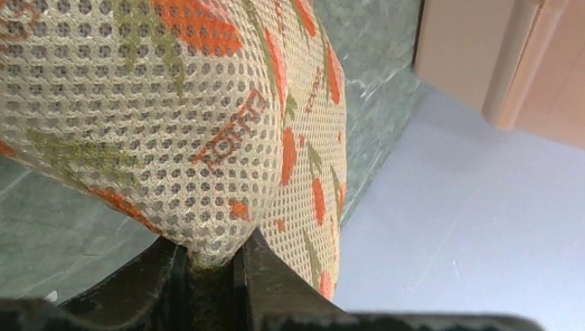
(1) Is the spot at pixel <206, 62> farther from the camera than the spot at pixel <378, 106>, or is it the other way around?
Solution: spot at pixel <378, 106>
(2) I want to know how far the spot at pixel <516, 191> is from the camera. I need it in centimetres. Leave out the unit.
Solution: 65.3
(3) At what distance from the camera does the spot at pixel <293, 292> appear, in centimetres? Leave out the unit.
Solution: 8.5
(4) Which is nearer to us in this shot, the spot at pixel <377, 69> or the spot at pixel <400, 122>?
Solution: spot at pixel <377, 69>
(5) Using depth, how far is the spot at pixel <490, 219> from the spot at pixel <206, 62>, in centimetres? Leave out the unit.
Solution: 62.4
